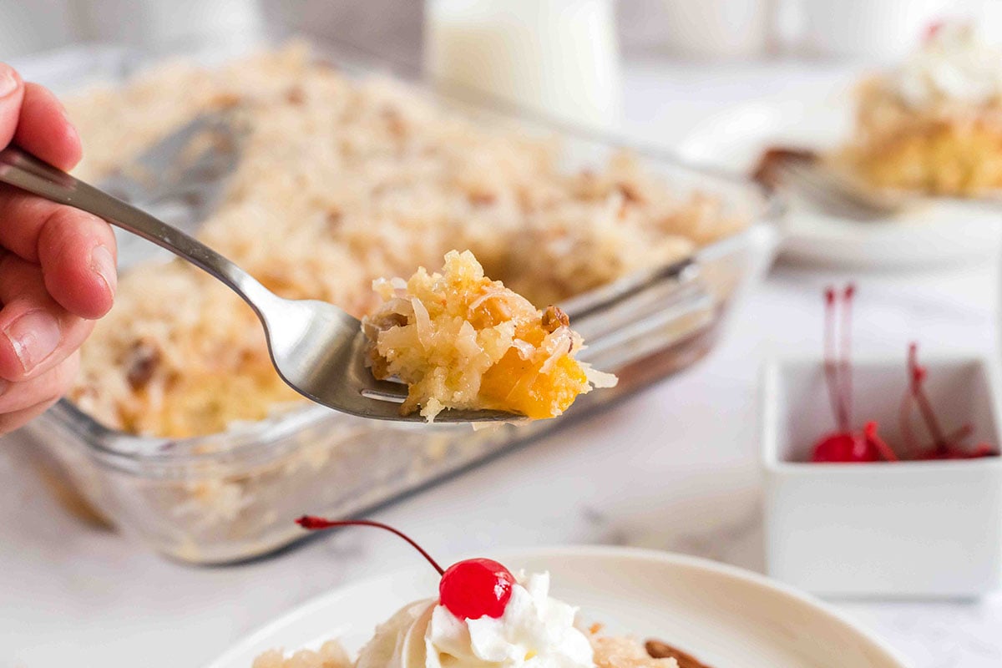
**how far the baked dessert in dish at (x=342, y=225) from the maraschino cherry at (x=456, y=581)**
252 millimeters or so.

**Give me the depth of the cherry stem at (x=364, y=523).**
454 millimeters.

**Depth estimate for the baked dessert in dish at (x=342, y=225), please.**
Close to 659 millimeters.

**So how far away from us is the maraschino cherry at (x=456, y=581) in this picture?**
About 437 millimeters from the camera.

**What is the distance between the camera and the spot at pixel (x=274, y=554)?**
584 millimeters, roughly.

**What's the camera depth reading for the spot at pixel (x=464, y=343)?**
It's roughly 436 millimeters from the lens.

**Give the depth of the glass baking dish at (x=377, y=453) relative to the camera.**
It's 579 millimeters away.

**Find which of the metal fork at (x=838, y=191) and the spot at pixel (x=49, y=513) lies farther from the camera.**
The metal fork at (x=838, y=191) is the more distant one.

